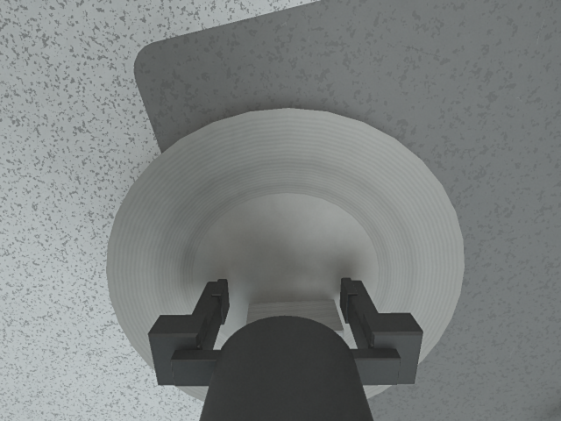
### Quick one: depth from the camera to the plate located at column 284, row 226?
15.7 cm

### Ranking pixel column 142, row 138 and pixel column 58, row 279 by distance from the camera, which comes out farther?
pixel column 58, row 279

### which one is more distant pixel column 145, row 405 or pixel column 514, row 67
pixel column 145, row 405

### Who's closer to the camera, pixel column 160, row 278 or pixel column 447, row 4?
pixel column 447, row 4

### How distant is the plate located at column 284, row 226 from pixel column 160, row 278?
8.1 cm

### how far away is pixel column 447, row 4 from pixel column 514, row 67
4.8 cm

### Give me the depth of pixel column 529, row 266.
17.4 cm

